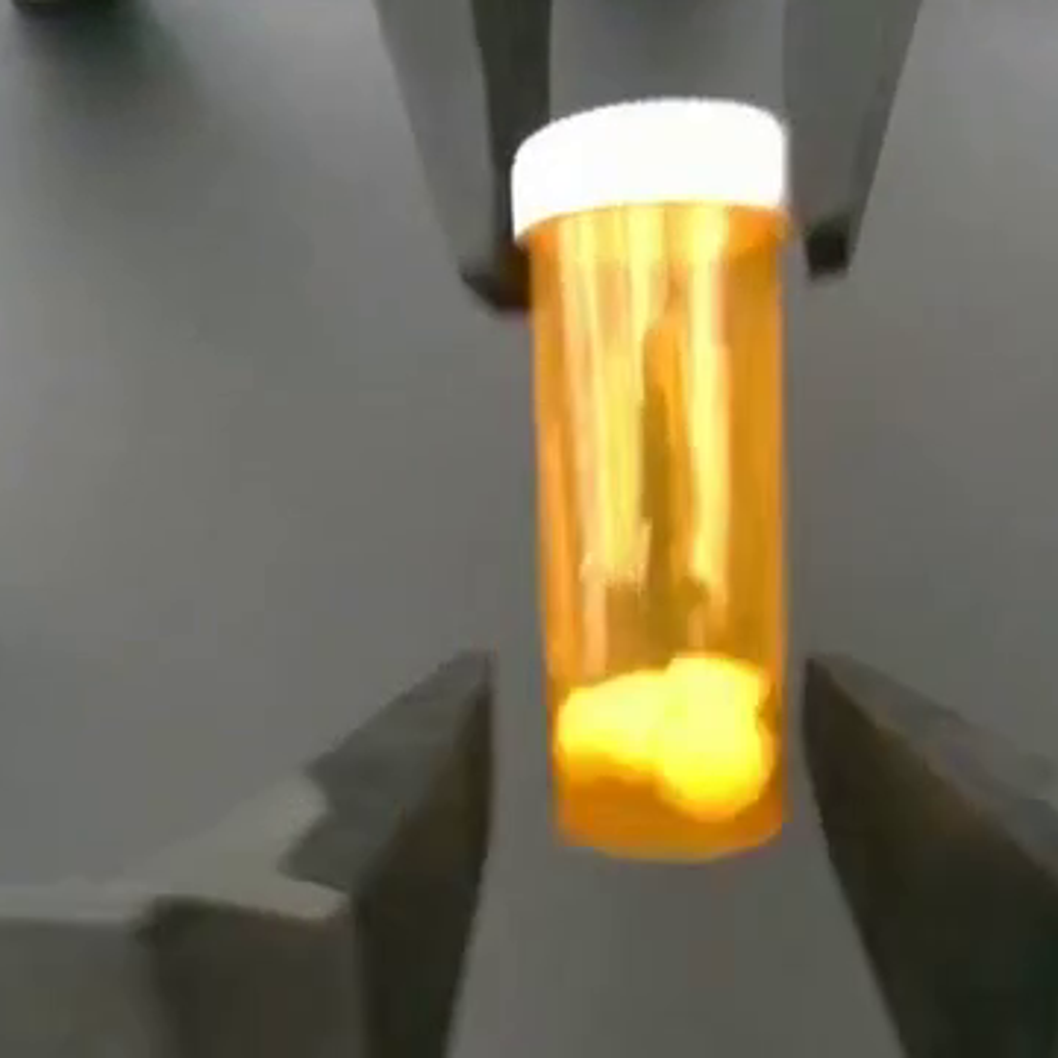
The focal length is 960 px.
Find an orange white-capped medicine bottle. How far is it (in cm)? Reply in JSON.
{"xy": [648, 177], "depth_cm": 8.0}
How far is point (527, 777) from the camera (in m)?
0.212
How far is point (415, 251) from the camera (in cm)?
33.6
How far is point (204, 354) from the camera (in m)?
0.312
